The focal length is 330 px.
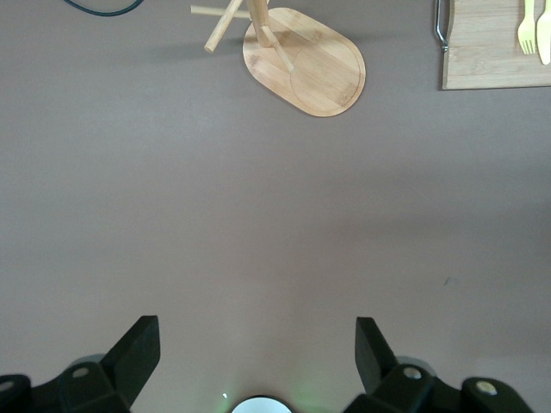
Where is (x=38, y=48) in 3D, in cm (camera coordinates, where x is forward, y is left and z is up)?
(57.7, 41.8, 28.2)

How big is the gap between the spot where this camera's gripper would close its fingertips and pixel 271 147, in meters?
0.474

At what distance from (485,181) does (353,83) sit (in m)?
0.306

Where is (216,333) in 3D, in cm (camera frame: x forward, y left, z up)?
(68.2, 12.6, -25.3)

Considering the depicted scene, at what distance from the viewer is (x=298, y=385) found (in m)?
0.704

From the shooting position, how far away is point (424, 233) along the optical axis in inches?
24.93

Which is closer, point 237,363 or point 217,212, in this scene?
point 217,212

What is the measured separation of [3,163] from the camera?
2.026ft

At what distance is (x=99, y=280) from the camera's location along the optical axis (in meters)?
0.662

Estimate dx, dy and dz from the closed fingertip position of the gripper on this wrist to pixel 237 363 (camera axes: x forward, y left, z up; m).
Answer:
(0.532, 0.076, -0.259)

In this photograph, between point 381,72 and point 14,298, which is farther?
point 14,298

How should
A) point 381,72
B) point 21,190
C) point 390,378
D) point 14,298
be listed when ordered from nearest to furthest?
point 390,378, point 381,72, point 21,190, point 14,298

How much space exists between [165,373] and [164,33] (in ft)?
2.184

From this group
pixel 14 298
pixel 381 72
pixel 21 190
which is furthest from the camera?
pixel 14 298

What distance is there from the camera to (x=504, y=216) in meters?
0.624

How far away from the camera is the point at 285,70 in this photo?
569 millimetres

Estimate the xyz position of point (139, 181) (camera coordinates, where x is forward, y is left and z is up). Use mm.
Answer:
(621, 260, 53)

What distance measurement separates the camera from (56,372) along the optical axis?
70.7cm

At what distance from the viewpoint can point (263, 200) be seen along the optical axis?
0.625m

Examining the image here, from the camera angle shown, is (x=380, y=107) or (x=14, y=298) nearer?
(x=380, y=107)

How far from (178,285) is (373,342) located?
1.951ft

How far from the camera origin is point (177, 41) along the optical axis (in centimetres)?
57.1

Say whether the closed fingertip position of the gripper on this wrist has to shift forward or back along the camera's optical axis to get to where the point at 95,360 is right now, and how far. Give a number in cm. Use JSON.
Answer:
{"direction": "back", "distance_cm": 4.2}

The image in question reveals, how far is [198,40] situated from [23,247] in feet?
1.712

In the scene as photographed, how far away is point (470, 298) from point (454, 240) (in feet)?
0.419

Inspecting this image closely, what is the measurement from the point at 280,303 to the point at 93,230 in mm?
391

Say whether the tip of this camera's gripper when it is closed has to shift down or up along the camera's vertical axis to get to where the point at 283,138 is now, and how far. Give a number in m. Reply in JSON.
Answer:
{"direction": "up", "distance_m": 0.192}
